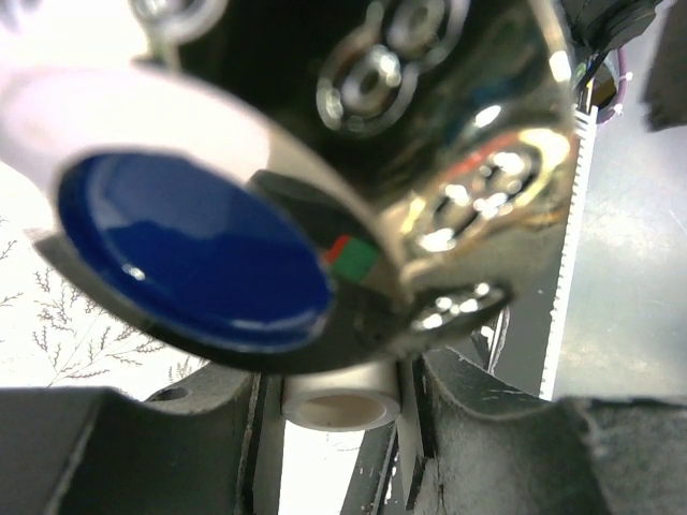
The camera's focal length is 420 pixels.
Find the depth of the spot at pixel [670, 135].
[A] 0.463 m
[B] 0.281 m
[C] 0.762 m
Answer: [A] 0.463 m
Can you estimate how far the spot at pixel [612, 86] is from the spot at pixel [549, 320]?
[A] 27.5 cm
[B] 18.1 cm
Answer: [A] 27.5 cm
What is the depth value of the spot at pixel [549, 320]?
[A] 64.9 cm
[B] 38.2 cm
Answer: [B] 38.2 cm
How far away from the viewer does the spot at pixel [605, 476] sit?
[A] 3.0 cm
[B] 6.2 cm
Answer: [A] 3.0 cm
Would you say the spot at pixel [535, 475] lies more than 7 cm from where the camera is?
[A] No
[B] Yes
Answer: [A] No
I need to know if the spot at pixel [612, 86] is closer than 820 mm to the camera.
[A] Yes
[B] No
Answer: [A] Yes
